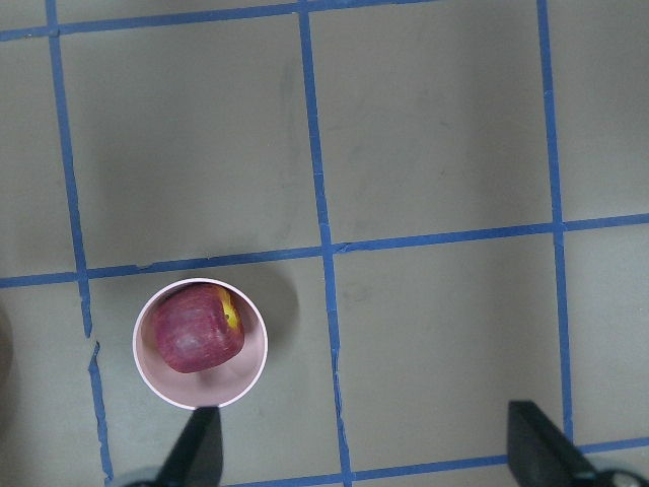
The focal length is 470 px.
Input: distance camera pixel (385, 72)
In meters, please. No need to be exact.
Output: Its depth is about 0.46 meters.
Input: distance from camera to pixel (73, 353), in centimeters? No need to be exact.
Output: It's 47 centimeters away.
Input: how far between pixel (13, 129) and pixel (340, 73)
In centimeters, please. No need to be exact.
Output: They're about 32 centimeters apart.
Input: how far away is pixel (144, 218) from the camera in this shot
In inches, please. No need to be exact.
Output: Pixel (144, 218) sits about 18 inches away.
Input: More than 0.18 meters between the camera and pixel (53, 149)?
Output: Yes
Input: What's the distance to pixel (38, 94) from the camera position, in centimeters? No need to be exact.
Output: That's 45 centimeters.
